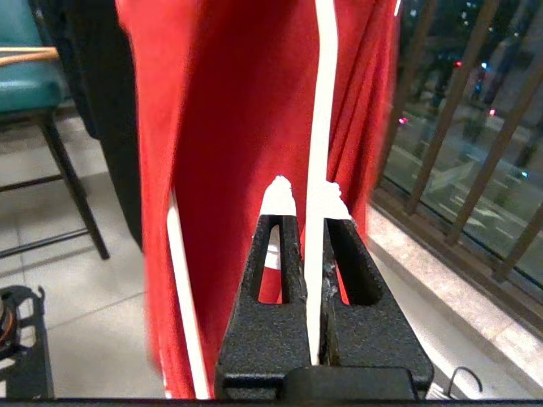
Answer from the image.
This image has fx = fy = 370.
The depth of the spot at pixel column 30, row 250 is 1.245 m.
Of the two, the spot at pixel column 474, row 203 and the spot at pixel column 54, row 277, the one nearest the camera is the spot at pixel column 474, row 203.
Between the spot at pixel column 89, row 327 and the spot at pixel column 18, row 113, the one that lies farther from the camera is the spot at pixel column 89, row 327.
